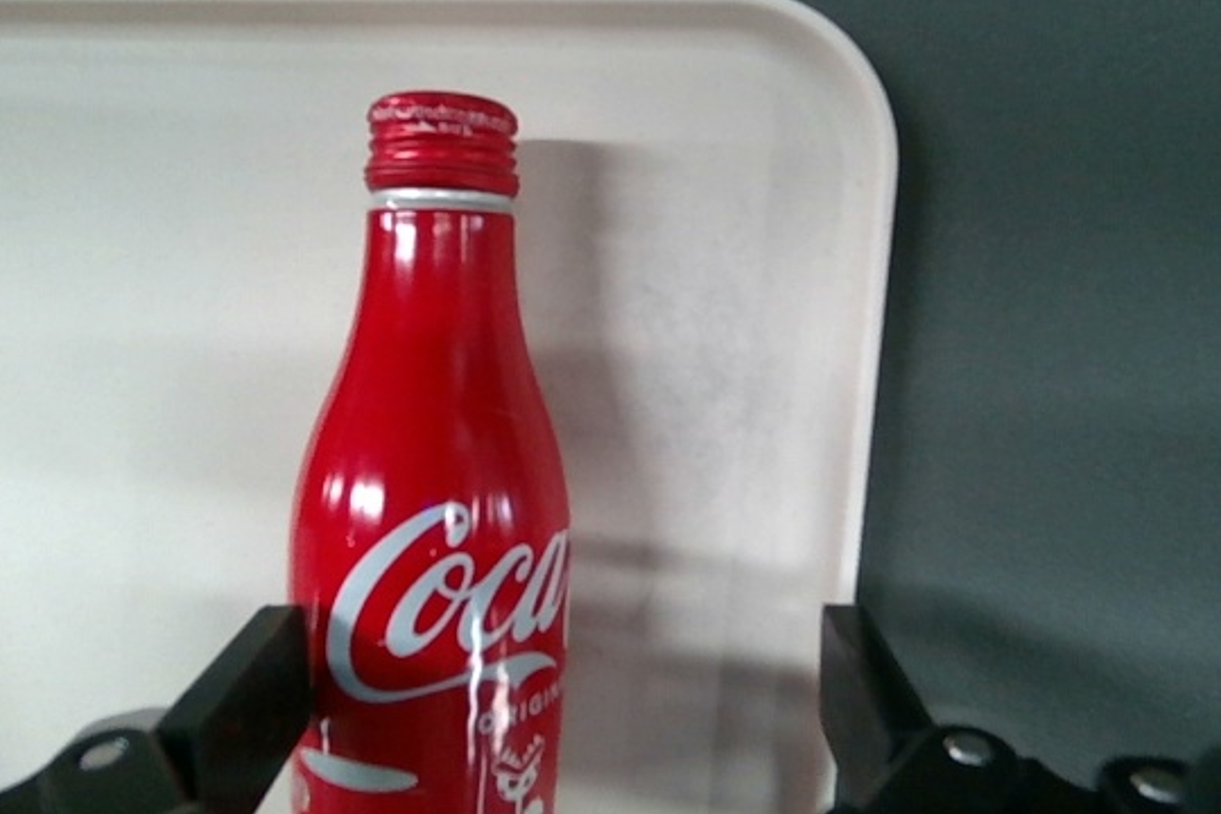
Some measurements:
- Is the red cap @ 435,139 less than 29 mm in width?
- Yes.
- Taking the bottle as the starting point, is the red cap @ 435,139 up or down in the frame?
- Up.
